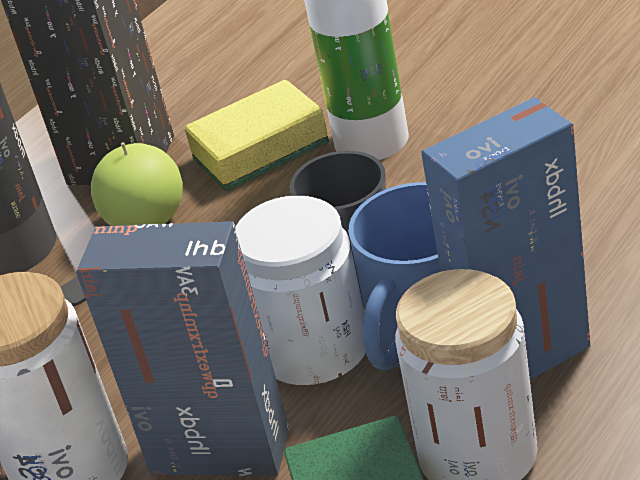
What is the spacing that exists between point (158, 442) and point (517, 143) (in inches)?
11.24

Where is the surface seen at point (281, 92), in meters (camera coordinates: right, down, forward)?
(-0.031, -0.120, 1.161)

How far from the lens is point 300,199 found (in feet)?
3.014

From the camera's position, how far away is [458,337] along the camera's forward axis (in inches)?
30.35

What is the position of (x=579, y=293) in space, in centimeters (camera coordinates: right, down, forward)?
(16.1, 3.3, 89.0)

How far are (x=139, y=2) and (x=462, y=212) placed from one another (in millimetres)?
1653

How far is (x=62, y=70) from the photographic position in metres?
1.093

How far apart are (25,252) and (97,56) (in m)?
0.157

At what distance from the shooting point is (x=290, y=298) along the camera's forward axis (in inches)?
34.85

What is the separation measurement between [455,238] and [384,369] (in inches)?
4.52

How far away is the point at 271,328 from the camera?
2.976 feet

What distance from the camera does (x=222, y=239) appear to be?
0.796m

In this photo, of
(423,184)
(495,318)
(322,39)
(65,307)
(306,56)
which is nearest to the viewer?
(495,318)

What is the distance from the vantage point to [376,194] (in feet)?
3.065

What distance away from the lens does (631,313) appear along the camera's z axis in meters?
0.940

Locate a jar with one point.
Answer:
(466, 377)

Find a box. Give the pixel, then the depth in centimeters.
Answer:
(517, 221), 83.1 centimeters

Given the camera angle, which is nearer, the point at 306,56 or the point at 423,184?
the point at 423,184
